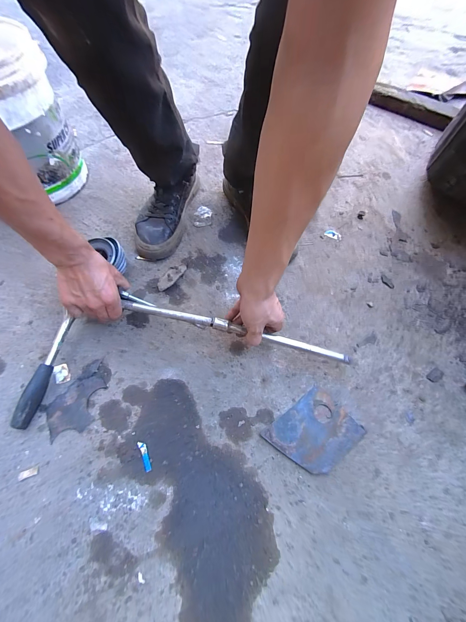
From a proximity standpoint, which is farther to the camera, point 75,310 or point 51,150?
point 51,150

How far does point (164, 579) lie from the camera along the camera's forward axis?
33.6 cm

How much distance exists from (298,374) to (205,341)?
18.1 cm

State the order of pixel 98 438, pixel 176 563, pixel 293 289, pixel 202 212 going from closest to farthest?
1. pixel 176 563
2. pixel 98 438
3. pixel 293 289
4. pixel 202 212

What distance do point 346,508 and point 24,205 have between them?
0.58 meters

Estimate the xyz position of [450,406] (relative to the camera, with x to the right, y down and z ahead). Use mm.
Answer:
(378, 166, 448)

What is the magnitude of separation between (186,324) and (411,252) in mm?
543

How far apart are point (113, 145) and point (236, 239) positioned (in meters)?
0.52

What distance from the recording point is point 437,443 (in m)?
0.42

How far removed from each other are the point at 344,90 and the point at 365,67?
1.7 centimetres

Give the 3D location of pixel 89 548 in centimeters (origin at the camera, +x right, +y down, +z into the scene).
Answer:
(-19.4, 32.0, 34.8)

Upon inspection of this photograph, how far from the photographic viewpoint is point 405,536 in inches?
14.37

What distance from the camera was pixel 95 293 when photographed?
41.2cm

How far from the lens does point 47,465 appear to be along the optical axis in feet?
1.29

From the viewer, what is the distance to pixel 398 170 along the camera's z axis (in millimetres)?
753

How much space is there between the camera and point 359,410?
43.9 centimetres

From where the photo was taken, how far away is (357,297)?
0.55m

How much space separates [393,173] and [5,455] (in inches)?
42.71

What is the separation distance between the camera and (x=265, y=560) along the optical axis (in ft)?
1.14

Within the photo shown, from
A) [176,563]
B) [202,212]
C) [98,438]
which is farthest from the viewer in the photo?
[202,212]

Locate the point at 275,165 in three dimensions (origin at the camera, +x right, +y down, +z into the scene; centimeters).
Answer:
(3.7, -12.6, 22.3)

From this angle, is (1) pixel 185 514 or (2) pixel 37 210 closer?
(2) pixel 37 210

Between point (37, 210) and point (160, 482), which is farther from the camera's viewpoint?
point (160, 482)
